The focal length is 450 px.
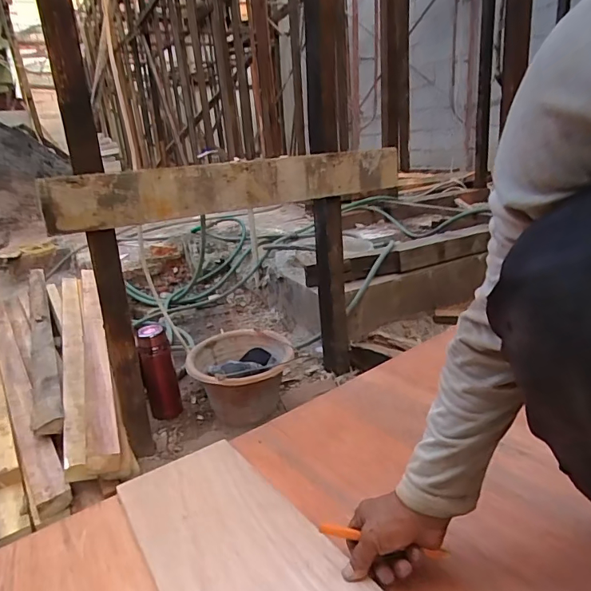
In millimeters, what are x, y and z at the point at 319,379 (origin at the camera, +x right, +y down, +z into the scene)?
(65, 231, 1246)

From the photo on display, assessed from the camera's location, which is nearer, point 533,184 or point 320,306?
point 533,184

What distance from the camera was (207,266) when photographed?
194.3 centimetres

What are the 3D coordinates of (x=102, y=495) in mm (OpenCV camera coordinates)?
(-349, 362, 822)

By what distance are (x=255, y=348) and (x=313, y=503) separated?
1.845ft

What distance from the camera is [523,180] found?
9.89 inches

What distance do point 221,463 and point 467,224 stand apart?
4.429 ft

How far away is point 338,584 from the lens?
0.52m

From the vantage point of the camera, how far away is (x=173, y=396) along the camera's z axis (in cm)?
112.1

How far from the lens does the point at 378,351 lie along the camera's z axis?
1175 mm

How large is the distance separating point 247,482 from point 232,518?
2.73 inches

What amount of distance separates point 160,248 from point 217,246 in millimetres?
276

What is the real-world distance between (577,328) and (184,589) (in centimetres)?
53.6

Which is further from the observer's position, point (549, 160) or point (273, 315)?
point (273, 315)

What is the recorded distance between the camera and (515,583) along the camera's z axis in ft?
1.60

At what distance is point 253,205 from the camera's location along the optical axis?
3.241 ft

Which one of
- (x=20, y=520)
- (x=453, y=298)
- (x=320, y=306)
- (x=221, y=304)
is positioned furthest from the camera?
(x=221, y=304)

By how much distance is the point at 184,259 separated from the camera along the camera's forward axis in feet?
6.62

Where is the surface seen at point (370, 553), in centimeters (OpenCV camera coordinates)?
(8.2, 28.5, 50.2)

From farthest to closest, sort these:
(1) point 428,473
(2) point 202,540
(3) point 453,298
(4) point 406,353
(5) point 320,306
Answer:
(3) point 453,298 → (5) point 320,306 → (4) point 406,353 → (2) point 202,540 → (1) point 428,473

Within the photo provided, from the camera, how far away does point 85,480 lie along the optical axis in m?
0.84

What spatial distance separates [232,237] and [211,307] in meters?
0.42

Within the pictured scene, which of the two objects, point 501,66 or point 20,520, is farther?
point 501,66
